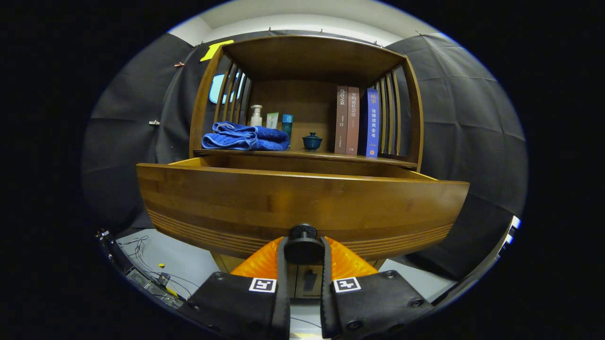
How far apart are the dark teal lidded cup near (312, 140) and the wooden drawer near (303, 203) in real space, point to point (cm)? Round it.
It's about 41 centimeters.
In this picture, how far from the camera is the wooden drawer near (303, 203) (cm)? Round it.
Depth: 14 centimeters.
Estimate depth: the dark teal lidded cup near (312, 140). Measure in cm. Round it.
Maybe 51 centimeters.
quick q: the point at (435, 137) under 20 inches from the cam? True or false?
false
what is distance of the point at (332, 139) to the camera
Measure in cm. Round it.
63 centimeters, roughly.
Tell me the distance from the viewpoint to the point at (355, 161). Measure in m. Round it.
The depth is 0.30 meters.
